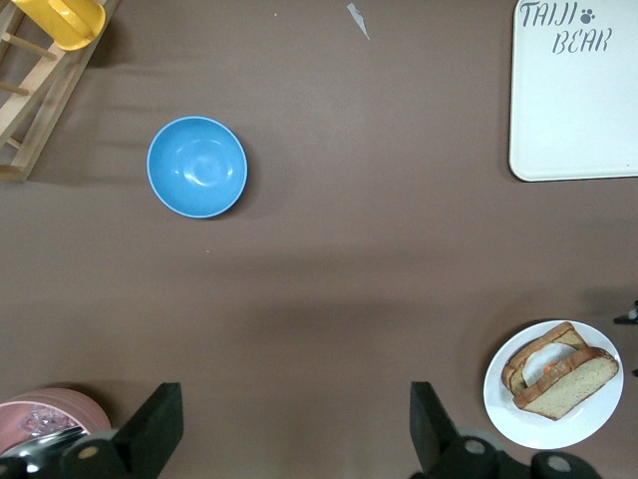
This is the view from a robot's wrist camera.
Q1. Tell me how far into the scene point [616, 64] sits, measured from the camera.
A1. Approx. 55.2 cm

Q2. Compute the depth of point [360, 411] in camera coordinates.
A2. Approx. 64.3 cm

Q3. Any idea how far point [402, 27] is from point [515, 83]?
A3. Approx. 18.4 cm

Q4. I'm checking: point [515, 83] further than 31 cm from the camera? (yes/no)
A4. Yes

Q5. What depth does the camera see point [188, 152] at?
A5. Approx. 55.0 cm

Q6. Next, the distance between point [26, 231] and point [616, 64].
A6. Approx. 90.6 cm

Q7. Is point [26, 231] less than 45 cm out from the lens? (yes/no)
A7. No

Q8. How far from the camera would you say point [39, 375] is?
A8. Approx. 62.2 cm

